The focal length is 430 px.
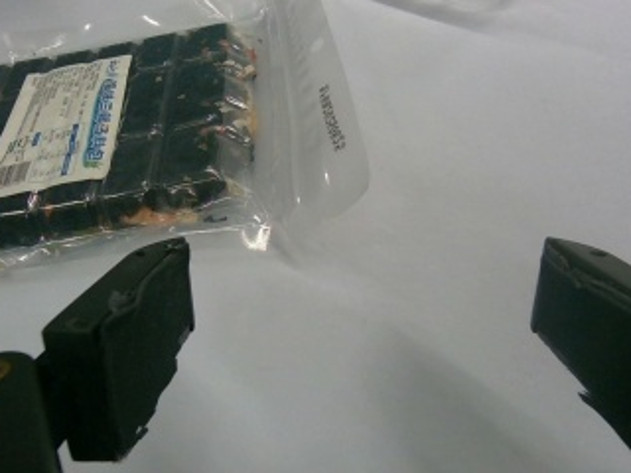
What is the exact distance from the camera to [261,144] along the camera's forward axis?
0.213m

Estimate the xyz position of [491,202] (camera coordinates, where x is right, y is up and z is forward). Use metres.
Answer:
(0.073, 0.014, 0.176)

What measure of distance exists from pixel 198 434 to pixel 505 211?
14.1 centimetres

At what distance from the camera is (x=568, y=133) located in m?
0.192

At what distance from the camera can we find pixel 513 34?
9.35 inches

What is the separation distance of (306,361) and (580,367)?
0.295 feet

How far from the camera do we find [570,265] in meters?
0.081

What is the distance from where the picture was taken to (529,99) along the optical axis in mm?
207

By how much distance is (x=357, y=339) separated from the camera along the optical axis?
15.1cm

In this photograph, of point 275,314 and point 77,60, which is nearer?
point 275,314

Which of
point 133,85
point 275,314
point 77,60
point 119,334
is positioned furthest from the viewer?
point 77,60

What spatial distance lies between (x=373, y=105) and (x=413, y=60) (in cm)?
4.2

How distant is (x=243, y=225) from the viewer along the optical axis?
0.611 ft

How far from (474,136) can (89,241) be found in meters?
0.180

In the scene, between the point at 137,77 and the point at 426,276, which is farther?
the point at 137,77

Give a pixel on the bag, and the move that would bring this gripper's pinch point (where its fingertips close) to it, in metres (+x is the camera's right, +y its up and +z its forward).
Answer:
[105, 127], offset (-0.112, 0.059, 0.094)

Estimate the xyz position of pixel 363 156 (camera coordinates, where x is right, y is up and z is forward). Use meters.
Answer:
(0.023, 0.037, 0.200)

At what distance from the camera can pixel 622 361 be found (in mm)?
69
